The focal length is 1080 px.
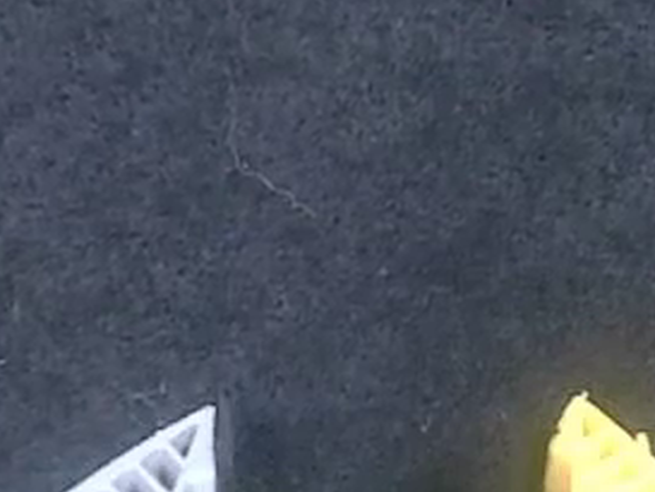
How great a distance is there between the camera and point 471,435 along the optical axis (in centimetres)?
15.3

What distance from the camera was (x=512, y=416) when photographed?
15.5 cm

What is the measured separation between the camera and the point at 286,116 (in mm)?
146

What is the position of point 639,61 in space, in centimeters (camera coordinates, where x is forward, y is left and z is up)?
(16.0, -4.6, 2.7)

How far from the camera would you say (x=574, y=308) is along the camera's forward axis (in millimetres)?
157

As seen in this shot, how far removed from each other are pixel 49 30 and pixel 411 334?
6.2 centimetres

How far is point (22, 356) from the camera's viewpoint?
0.136 m

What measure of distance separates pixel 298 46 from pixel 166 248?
32mm

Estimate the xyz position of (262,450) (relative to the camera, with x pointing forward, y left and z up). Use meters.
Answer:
(0.145, 0.009, -0.027)

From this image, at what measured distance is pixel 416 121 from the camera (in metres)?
0.151

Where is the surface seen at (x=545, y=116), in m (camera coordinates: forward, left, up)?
(0.156, -0.031, 0.019)

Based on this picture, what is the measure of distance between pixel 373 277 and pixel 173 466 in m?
0.045

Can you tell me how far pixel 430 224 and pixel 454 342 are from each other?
17 mm

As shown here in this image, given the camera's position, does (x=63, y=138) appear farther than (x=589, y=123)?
No

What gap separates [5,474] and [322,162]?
0.057 meters

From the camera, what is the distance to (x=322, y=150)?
147 mm

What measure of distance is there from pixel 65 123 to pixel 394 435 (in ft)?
0.198

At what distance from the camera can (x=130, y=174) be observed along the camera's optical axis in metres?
0.140

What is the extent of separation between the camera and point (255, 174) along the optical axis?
144mm

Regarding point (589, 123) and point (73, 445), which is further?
point (589, 123)
